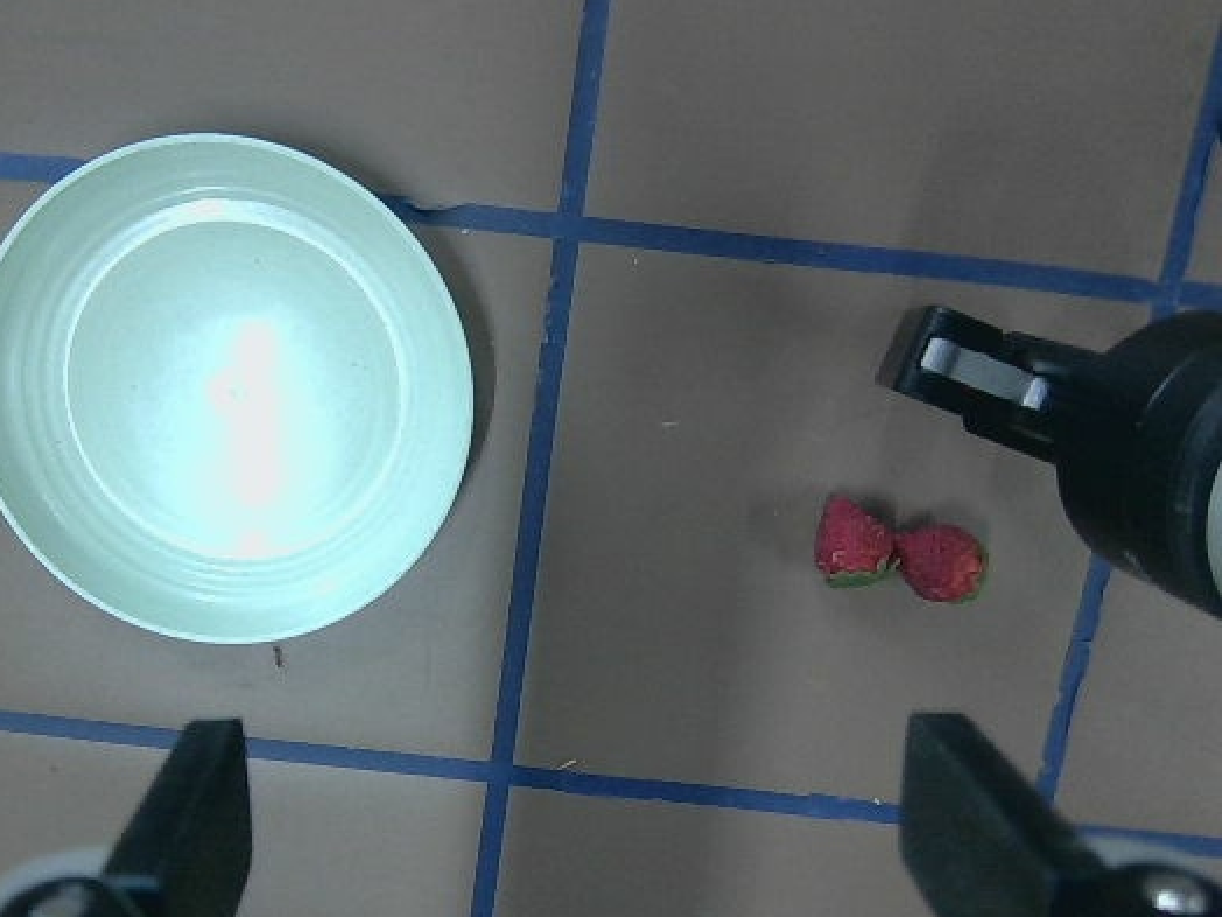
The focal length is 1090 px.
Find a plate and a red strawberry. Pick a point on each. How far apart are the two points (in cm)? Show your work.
Plate: at (220, 362), depth ≈ 43.9 cm
Red strawberry: at (857, 542), depth ≈ 43.2 cm
Gap across the image ≈ 26.4 cm
Depth gap = 43.9 - 43.2 = 0.7 cm
Total distance = √(gap across the image² + depth gap²) = √(26.4² + 0.7²) = 26.4 cm
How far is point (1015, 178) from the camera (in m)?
0.424
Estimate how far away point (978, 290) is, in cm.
43.4
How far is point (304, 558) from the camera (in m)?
0.452
